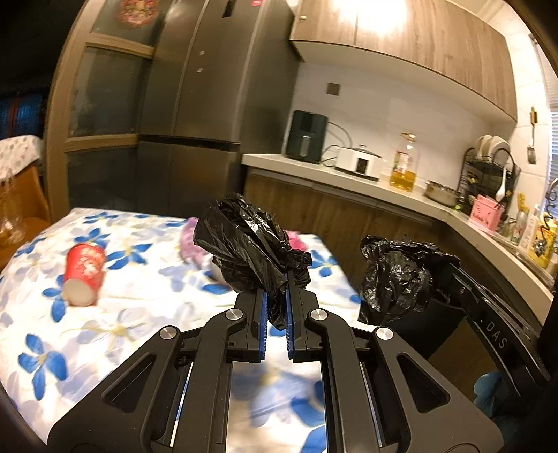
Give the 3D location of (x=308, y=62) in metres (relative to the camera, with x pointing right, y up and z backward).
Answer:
(0.225, 1.140, -1.190)

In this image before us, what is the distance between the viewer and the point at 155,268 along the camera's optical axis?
1.026 feet

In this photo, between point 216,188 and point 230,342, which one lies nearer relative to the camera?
point 230,342

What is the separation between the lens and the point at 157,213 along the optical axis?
1096 mm

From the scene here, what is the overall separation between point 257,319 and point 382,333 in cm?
5.0

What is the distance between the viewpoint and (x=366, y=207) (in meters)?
0.857

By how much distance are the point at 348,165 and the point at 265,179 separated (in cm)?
44.8

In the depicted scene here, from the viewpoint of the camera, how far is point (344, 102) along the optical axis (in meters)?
1.217

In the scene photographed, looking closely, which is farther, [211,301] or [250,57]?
[250,57]

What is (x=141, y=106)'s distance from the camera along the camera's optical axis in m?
0.951

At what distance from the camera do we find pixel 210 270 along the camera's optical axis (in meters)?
0.350

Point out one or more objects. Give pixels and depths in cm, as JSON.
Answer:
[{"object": "black bag", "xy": [248, 254], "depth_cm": 10.8}, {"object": "desk", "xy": [140, 296], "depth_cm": 24.7}]

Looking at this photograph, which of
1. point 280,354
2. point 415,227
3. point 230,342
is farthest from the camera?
point 415,227

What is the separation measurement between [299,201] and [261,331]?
88.8 centimetres

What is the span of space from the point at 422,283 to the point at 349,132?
1352 mm

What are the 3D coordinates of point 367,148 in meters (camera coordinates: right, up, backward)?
(0.598, 0.484, -1.253)

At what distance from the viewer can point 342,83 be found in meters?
1.177

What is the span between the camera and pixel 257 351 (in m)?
0.066
